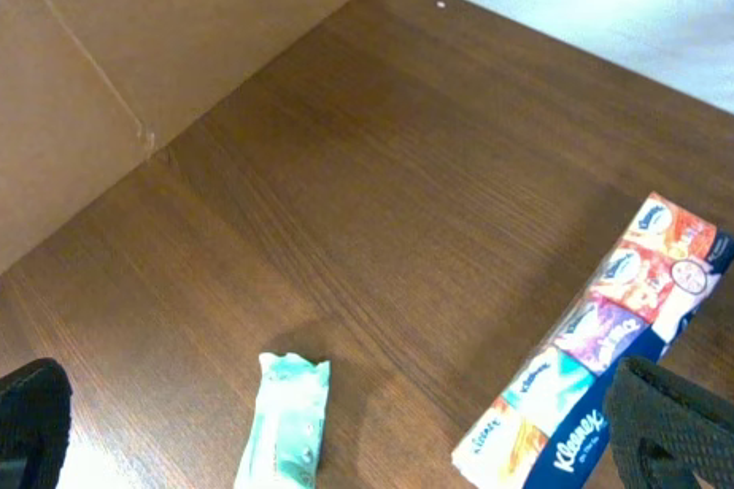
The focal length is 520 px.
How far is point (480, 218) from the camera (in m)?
0.500
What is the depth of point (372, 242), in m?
0.504
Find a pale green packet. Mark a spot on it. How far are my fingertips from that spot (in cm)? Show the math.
Where the fingertips would meet: at (353, 387), depth ≈ 9.5 cm
Pale green packet: at (285, 440), depth ≈ 38.1 cm
Ahead = object depth − fingertip depth = 38.1 − 9.5 = 28.6 cm
Right of the fingertips ≈ -5.3 cm
Down from the fingertips ≈ 14.1 cm
Straight-line distance = √(ahead² + right² + down²) = √(28.6² + (-5.3)² + 14.1²) = 32.3 cm
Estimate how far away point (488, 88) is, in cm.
59.0
